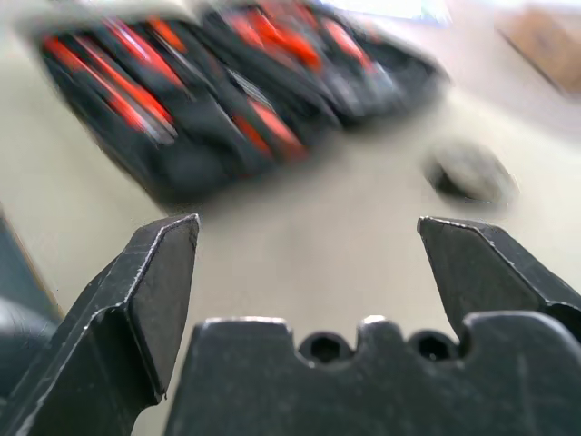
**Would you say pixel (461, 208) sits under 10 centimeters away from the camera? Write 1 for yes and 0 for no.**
0

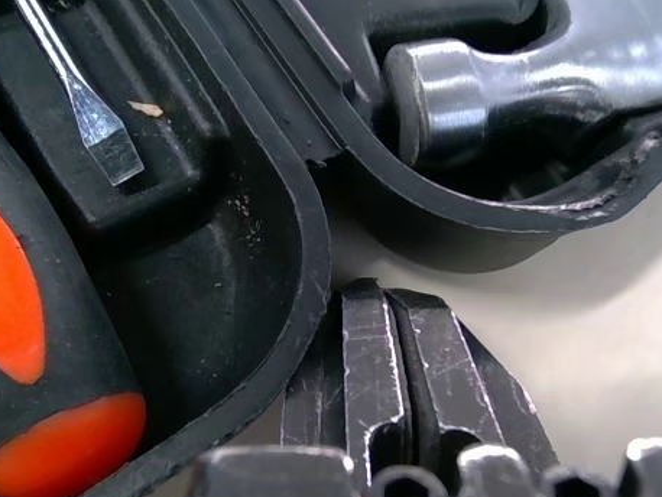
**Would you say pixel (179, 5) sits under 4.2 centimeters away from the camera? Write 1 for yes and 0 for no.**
0

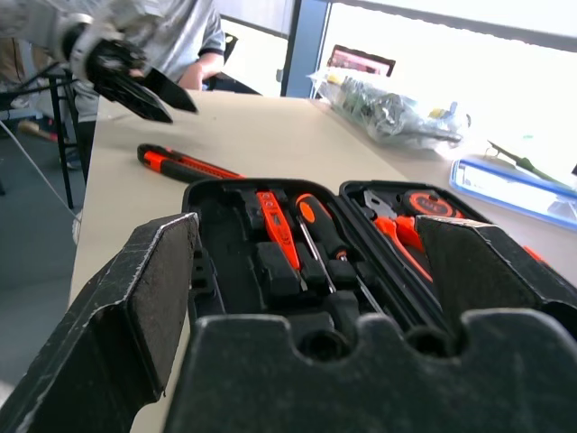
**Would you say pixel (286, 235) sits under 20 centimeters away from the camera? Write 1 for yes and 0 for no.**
0

